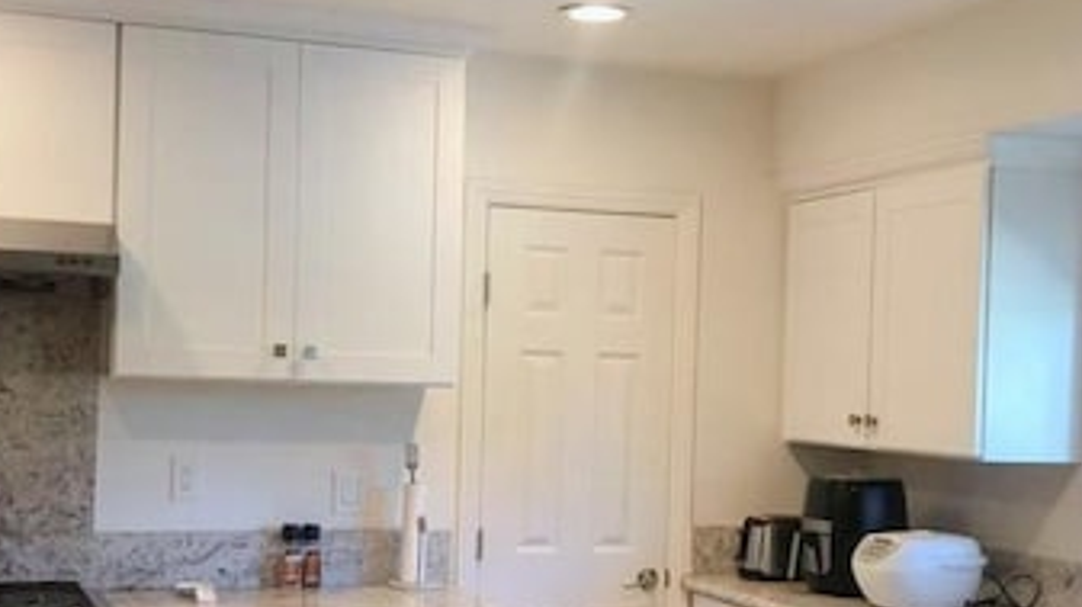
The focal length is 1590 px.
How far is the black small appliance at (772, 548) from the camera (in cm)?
468.4
